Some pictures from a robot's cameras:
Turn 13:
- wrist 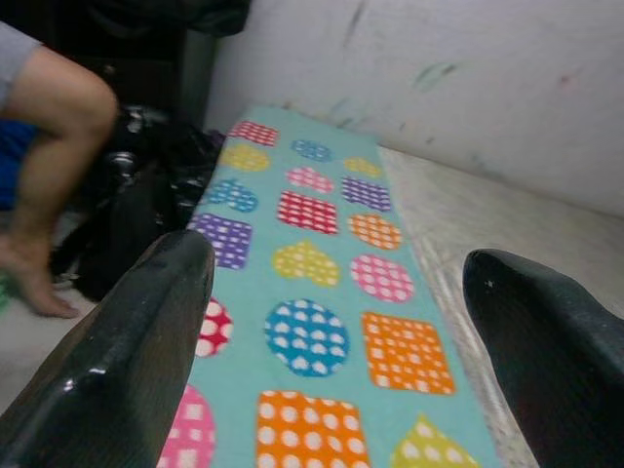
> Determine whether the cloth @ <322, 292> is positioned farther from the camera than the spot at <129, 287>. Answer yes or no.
Yes
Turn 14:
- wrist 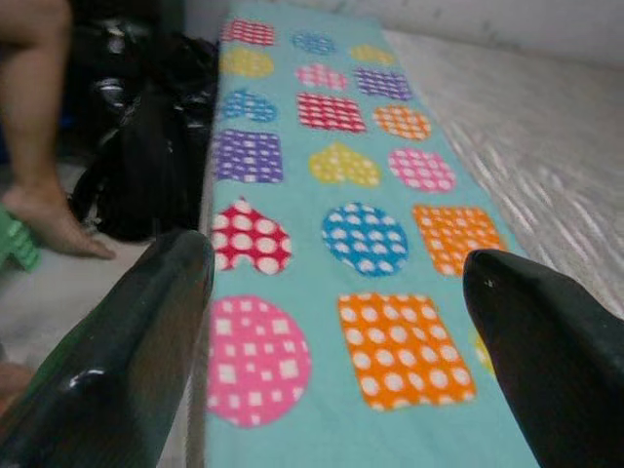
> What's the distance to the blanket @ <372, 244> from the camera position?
22.4 inches
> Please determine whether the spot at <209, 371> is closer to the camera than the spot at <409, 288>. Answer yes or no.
Yes
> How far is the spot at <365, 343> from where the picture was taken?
17.9 inches
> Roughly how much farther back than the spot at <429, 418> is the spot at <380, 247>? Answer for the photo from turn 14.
6.4 inches
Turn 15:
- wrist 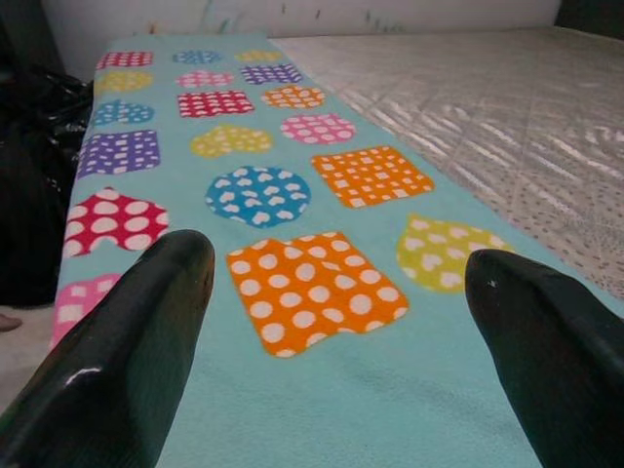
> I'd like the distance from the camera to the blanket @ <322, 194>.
19.9 inches
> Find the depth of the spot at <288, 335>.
12.8 inches
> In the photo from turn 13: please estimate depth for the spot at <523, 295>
3.0 inches
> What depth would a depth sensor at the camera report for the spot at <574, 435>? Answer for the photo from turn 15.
2.6 inches
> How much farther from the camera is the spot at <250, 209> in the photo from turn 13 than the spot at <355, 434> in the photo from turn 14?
17.1 inches
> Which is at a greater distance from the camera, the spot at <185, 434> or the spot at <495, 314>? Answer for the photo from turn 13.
The spot at <185, 434>
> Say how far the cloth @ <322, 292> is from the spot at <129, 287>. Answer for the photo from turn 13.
24.2 inches
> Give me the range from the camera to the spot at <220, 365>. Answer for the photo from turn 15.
11.8 inches
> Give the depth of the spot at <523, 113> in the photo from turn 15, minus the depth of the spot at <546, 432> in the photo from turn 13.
28.2 inches
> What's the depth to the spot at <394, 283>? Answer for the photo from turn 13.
29.9 inches
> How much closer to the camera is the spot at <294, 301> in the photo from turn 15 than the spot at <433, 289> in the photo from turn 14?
6.9 inches
